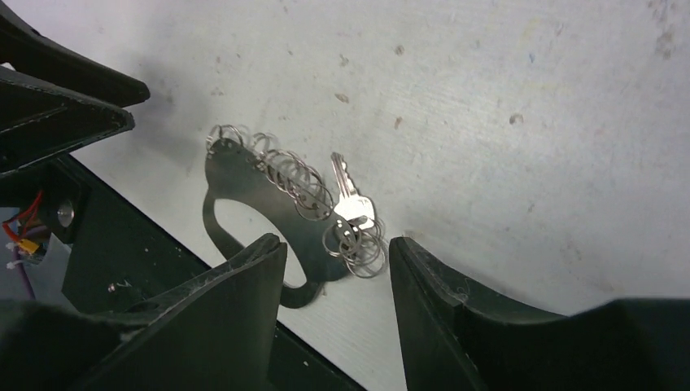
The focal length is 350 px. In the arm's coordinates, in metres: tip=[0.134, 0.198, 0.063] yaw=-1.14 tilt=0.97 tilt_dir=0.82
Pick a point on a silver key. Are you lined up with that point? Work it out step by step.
Silver key: at (353, 207)
Where the gripper would land if it went straight down: (391, 226)
Gap right in the image ≈ -0.025 m
Gap up in the image ≈ 0.010 m
Image right, in the arm's axes = (cos(yaw), sin(yaw)) = (cos(-1.14), sin(-1.14)) = (0.418, -0.909)
Image up, in the arm's axes = (-sin(yaw), cos(yaw)) = (0.909, 0.418)
Move = gap right × image right + gap up × image up = -0.025 × (0.418, -0.909) + 0.010 × (0.909, 0.418) = (-0.001, 0.027) m
New position = tip + move = (0.134, 0.198) + (-0.001, 0.027) = (0.133, 0.225) m
Distance to move = √((-0.001)² + 0.027²) = 0.027 m
Lined up (within 0.02 m)? 0.027 ≥ 0.02, so no
